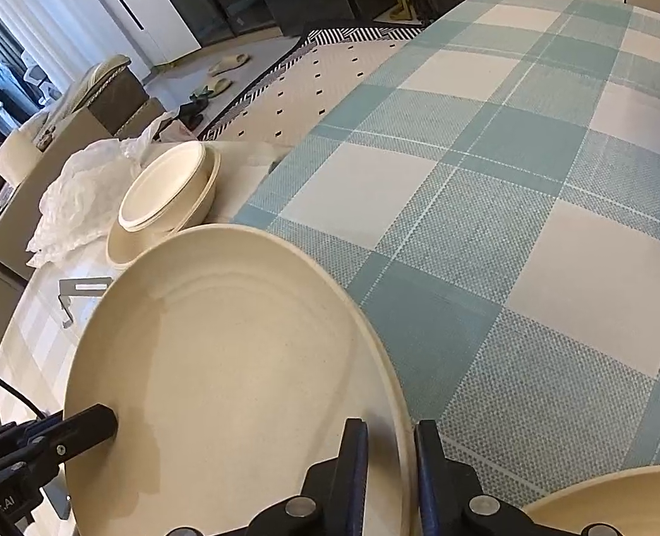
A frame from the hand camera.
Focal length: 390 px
[request] distance from camera to the spot at (460,325), in m?
[reply] 0.176 m.
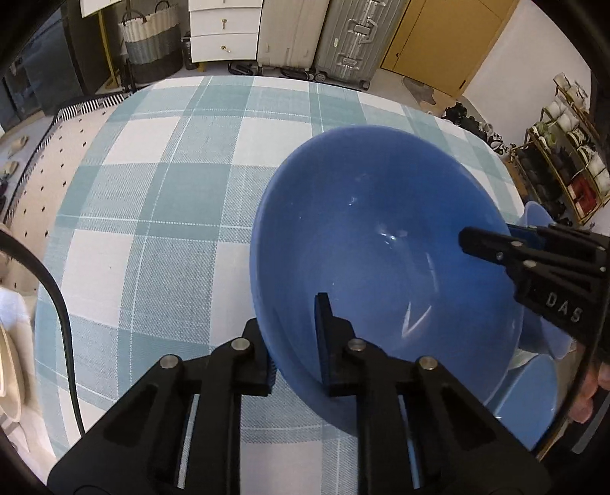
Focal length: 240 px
[request] distance from camera to the spot at (456,75), in m?
[reply] 1.589 m.
